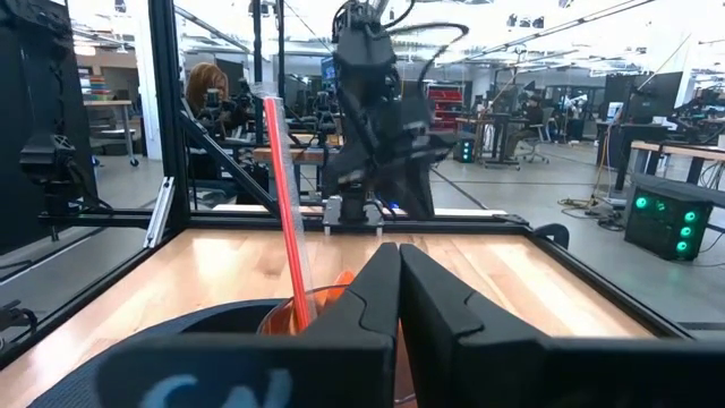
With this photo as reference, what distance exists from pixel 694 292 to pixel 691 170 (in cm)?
167.4

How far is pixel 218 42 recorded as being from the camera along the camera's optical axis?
14.293 feet

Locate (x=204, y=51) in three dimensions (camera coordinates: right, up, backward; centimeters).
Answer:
(-187.6, 183.8, -435.3)

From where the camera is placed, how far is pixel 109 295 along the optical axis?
479mm

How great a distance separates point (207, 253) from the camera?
621 millimetres

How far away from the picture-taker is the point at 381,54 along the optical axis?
41.1 centimetres

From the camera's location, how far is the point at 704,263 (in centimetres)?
302.7

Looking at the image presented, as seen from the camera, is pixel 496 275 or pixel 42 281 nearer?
pixel 496 275

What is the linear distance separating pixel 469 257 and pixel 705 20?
220.52 inches

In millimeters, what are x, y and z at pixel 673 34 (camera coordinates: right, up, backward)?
(3794, 2090, -4451)

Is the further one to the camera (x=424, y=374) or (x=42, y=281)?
(x=42, y=281)

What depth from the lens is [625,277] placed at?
8.872 ft

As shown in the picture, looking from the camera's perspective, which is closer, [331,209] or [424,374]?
[424,374]

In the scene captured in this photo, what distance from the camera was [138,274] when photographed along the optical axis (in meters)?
0.54

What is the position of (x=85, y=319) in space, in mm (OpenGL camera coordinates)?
(-323, -132, -426)

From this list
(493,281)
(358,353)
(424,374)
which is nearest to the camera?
(358,353)

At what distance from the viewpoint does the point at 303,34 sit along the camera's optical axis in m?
4.18

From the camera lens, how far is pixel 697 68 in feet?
13.42

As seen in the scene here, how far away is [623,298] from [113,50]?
5.42m

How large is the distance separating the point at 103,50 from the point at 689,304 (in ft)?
19.81

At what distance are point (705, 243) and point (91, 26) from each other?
6760mm

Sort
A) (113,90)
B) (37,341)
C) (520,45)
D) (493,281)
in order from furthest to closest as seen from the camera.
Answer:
(520,45) → (113,90) → (493,281) → (37,341)

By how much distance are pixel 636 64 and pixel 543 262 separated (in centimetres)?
589.1
